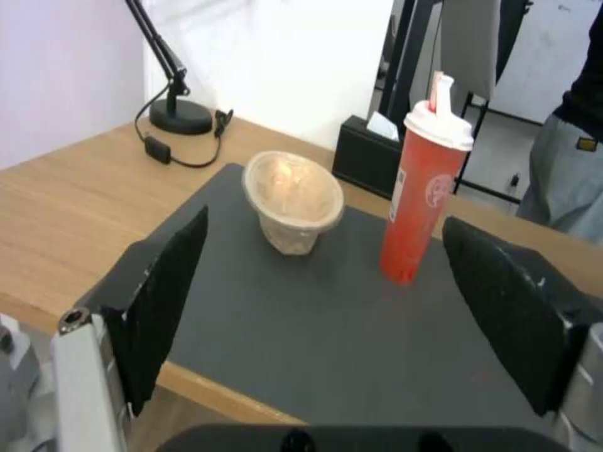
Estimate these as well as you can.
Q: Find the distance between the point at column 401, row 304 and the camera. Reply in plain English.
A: 42.0 cm from the camera.
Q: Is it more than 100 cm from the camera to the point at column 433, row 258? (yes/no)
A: no
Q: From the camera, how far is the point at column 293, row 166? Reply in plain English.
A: 53.6 cm from the camera.
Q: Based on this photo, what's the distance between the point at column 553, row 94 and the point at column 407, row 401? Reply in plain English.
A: Approximately 328.2 cm.
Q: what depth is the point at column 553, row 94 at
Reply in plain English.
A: I'd estimate 262.9 cm.
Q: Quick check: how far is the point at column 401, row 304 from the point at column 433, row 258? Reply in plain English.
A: I get 15.3 cm.
